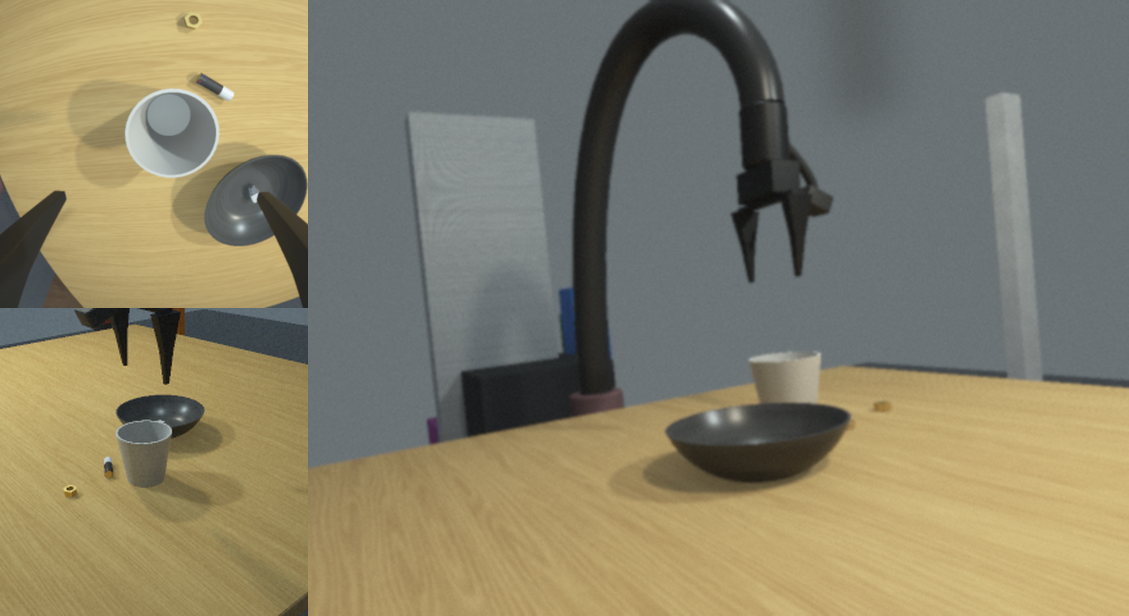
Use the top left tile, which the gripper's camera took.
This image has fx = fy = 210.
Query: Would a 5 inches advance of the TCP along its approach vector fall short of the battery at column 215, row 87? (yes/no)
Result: yes
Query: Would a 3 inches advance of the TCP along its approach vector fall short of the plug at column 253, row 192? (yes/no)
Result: yes
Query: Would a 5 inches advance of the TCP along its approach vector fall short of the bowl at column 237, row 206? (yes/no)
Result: yes
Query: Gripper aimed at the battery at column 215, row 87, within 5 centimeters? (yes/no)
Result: no
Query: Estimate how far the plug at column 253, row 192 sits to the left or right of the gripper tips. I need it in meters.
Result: right by 0.147 meters
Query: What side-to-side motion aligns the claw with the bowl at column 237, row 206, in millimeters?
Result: right by 132 millimeters
